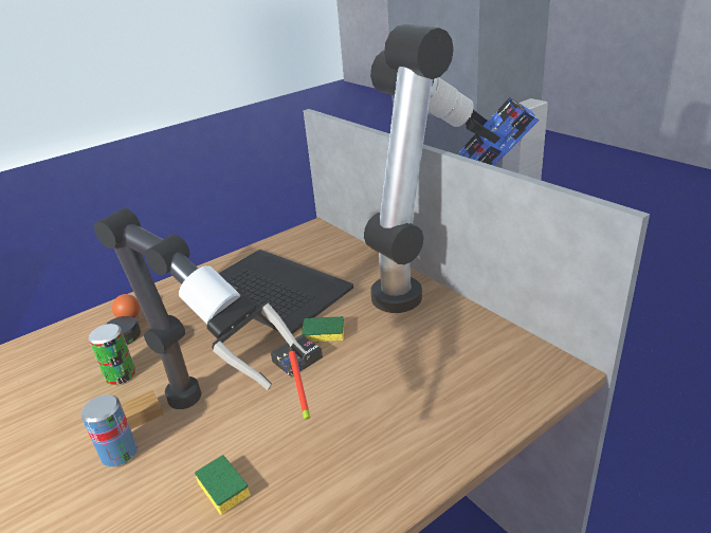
dist the laptop at (285,288) to the ball at (125,306)? [metres] Reply in plain English.
Answer: Going straight from the laptop at (285,288) to the ball at (125,306) covers 0.39m.
I'm wondering how far the can at (112,354) is from the point at (407,69). [metres] Reply in plain English.
Answer: A straight line from the point at (407,69) to the can at (112,354) would be 0.84m long.
depth from camera for the ball at (125,306)
[metres] Reply in plain English.
Answer: The range from the camera to the ball at (125,306) is 1.39m.
what depth is the laptop at (285,288) at
[metres] Reply in plain English.
Answer: The depth at the laptop at (285,288) is 1.48m.
Is it the point at (348,282) or the point at (407,69) that's closer to the camera? Reply in plain English.
Answer: Checking the point at (348,282) against the point at (407,69), the one with less depth is the point at (407,69).
distance camera the box at (309,360)
[metres] Reply in plain English.
Answer: The depth of the box at (309,360) is 1.22m.
